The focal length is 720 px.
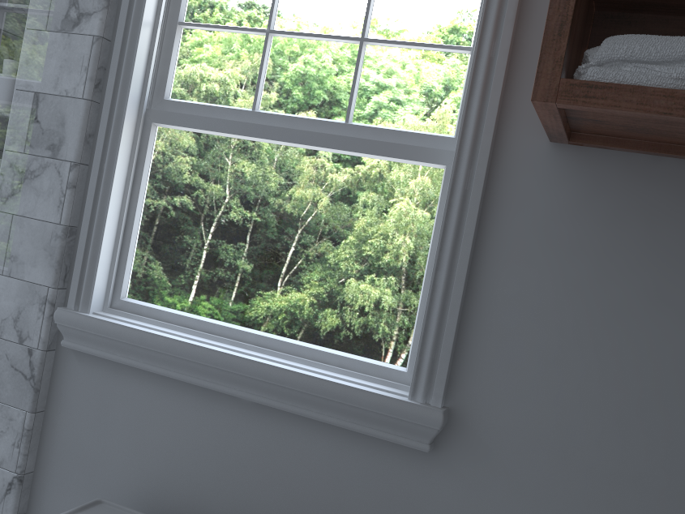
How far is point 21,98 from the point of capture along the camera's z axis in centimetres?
477

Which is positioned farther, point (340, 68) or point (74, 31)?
point (340, 68)

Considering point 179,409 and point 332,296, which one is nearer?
point 179,409

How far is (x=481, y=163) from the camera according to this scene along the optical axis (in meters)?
1.48

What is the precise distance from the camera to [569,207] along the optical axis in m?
1.44

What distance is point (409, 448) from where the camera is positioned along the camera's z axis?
154 centimetres

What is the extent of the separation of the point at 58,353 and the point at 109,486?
1.18 feet

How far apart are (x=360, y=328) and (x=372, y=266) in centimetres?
123

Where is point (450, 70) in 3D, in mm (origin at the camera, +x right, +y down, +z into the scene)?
(2174, -3750, 14409)

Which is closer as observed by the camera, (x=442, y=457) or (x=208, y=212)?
(x=442, y=457)

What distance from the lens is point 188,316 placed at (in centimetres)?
179

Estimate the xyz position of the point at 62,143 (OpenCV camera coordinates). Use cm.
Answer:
(-189, -76, 487)

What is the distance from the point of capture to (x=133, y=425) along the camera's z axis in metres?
1.79

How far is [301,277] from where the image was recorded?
13.9m

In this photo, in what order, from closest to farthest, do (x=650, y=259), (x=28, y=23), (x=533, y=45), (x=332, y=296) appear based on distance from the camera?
(x=650, y=259)
(x=533, y=45)
(x=28, y=23)
(x=332, y=296)

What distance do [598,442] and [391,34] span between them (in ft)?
46.2

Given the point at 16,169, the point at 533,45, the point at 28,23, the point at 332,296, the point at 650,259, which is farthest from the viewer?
the point at 332,296

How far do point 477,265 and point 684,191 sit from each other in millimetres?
420

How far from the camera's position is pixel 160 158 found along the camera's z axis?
550 inches

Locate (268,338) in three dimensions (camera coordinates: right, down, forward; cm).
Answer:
(-17, 19, 171)

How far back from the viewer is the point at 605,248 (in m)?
1.41

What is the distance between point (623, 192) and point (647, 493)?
1.90 feet

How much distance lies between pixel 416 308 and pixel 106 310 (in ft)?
39.5
